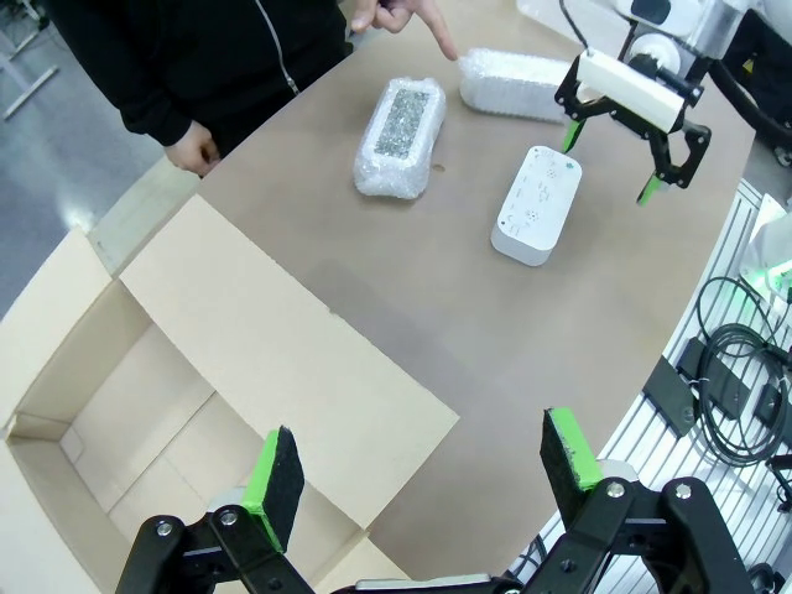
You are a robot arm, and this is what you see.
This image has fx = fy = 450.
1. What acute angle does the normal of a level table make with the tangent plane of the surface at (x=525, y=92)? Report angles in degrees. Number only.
1
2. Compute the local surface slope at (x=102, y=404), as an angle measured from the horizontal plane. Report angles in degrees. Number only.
1
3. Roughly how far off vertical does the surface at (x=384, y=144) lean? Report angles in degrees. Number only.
88
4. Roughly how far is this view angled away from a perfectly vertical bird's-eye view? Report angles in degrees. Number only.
18
